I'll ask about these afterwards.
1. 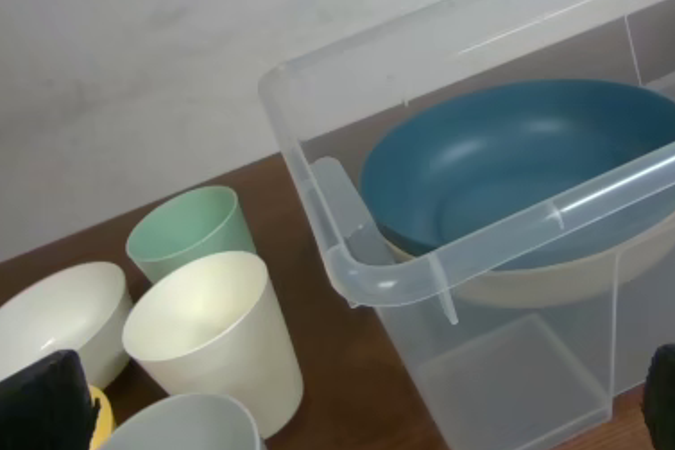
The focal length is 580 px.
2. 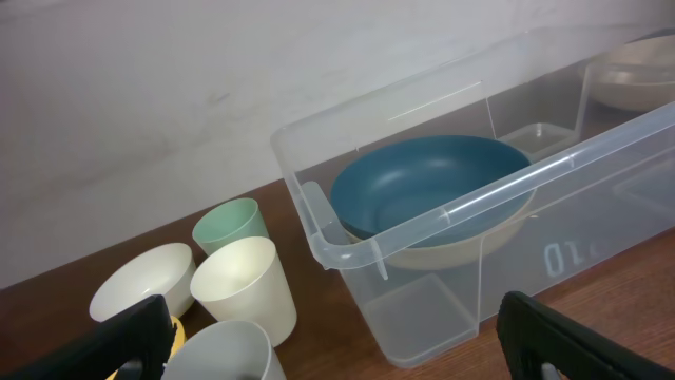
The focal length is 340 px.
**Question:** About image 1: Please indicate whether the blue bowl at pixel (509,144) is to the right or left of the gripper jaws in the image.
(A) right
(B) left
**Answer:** A

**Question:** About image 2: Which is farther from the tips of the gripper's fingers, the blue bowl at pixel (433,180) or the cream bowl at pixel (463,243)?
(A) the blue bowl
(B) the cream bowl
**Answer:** A

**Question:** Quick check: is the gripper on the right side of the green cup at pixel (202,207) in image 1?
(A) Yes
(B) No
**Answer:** A

